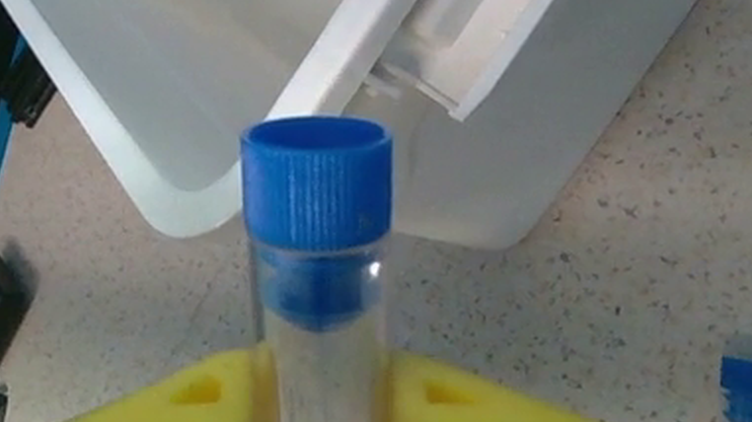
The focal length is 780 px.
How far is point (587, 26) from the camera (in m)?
0.254
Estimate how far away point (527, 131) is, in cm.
26.8
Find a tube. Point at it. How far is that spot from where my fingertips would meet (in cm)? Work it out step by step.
Where the fingertips would meet: pixel (326, 397), depth ≈ 9.3 cm
Tube: pixel (318, 170), depth ≈ 7.3 cm
Ahead = object depth − fingertip depth = 7.3 − 9.3 = -2.0 cm
Right of the fingertips ≈ -0.1 cm
Down from the fingertips ≈ -2.9 cm
Straight-line distance = √(ahead² + right² + down²) = √((-2.0)² + (-0.1)² + (-2.9)²) = 3.5 cm
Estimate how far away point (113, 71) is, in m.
0.283
